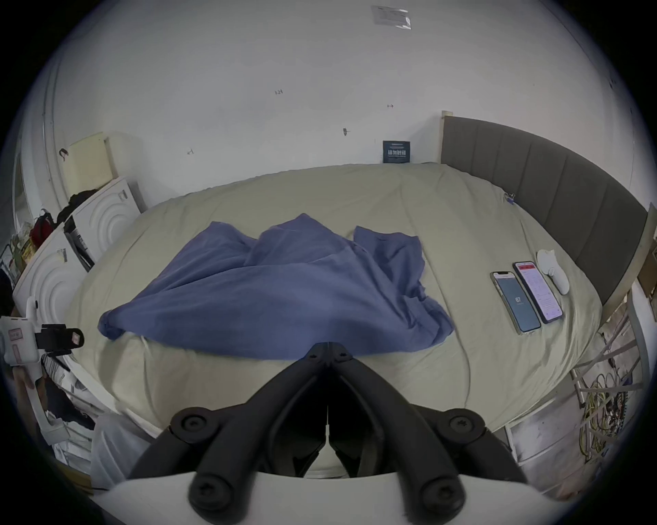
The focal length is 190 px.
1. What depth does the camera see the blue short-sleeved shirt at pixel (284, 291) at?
It's roughly 29.6cm from the lens.
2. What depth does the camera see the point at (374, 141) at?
It's roughly 97.9cm from the lens.
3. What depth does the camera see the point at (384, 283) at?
It's roughly 29.1cm from the lens.
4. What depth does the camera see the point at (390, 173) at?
It's roughly 76.1cm from the lens.
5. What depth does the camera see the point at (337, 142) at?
It's roughly 98.1cm from the lens.
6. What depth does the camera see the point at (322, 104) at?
It's roughly 83.3cm from the lens.
